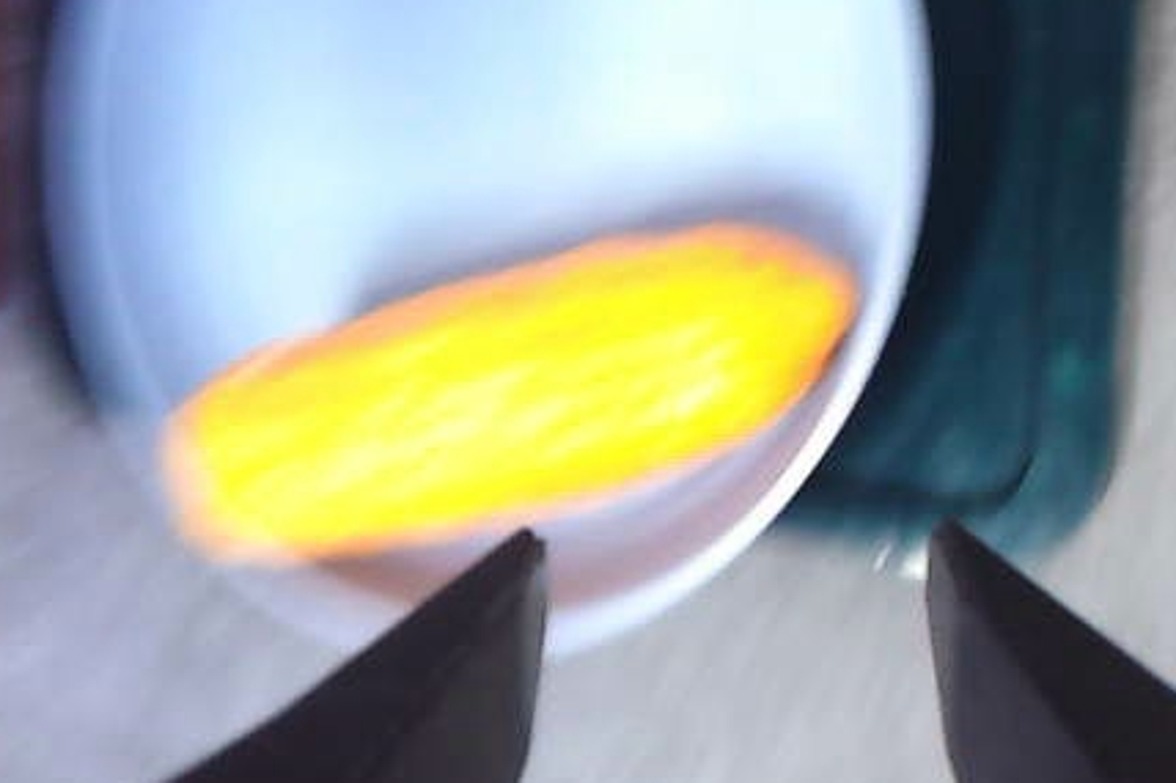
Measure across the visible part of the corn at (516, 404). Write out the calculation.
True span ≈ 4.6 cm
Edge pixels: (480, 278), (548, 515)
Span in the image = sqrt((548 - 480)^2 + (515 - 278)^2) = 247 px
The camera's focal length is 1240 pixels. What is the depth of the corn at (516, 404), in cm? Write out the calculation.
Depth = focal length * true span / span in the image = 1240 * 4.6 / 247 = 23.1 cm
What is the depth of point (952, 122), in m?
0.225
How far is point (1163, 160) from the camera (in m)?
0.213
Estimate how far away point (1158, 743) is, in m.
0.080
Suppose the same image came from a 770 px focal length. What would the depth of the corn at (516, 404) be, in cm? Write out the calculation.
Depth = focal length * true span / span in the image = 770 * 4.6 / 247 = 14.3 cm
